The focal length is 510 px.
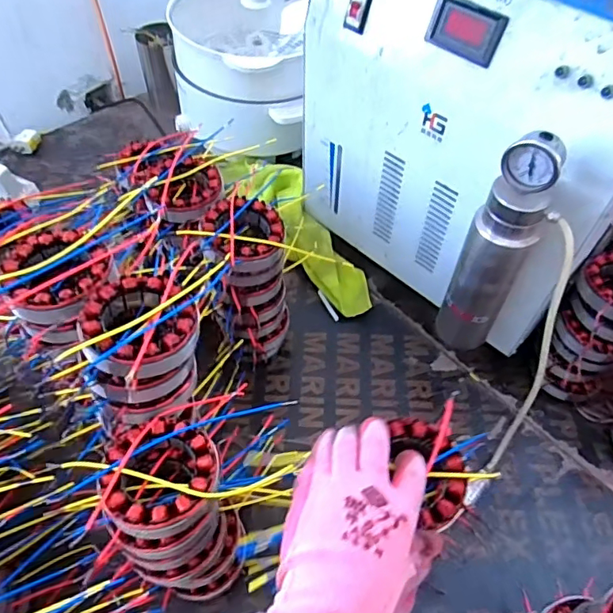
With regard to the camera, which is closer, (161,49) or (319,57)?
(319,57)

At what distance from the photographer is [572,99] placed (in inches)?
16.72

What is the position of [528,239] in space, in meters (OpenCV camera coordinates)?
(0.203, -0.061, 0.470)

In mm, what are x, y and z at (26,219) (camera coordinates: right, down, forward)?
(-308, -95, 566)

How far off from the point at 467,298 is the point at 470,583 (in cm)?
29.4

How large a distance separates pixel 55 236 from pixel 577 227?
0.467 meters

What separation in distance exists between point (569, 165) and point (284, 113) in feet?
1.500

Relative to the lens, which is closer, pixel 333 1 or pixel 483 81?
pixel 483 81

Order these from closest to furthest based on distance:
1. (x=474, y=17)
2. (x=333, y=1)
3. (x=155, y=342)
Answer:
1. (x=155, y=342)
2. (x=474, y=17)
3. (x=333, y=1)

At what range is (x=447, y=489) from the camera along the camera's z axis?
0.380m

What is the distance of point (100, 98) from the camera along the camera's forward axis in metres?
1.098

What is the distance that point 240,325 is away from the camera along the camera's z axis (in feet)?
1.973

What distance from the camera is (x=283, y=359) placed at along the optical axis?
0.694m

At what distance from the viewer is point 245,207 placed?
54.1 cm

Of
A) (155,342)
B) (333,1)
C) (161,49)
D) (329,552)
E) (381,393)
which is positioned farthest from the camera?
(161,49)

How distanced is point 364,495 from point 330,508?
0.073 feet

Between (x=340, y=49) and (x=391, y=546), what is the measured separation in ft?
1.594

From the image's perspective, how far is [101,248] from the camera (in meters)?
0.430

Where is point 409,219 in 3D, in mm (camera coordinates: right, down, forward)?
(126, -107, 632)

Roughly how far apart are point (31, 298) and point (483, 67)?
42.9 cm

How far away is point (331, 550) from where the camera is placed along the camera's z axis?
29.1 cm

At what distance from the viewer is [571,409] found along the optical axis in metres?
0.638

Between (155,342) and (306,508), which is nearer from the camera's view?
(306,508)
